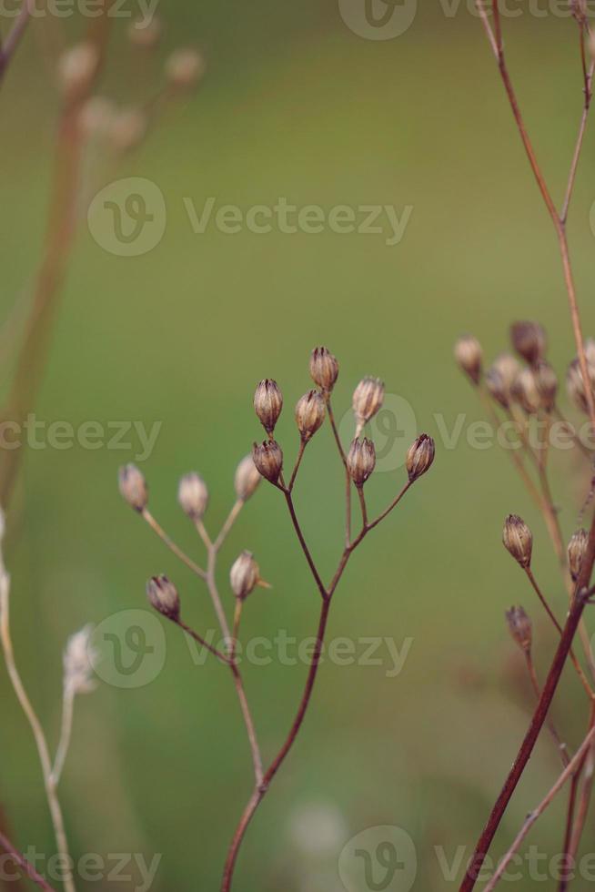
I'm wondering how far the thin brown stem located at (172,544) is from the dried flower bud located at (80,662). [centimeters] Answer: 2.7 cm
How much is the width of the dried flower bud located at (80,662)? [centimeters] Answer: 0.5 cm
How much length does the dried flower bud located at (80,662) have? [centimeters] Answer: 1.0 cm
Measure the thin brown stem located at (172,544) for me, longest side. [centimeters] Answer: 1.4 cm
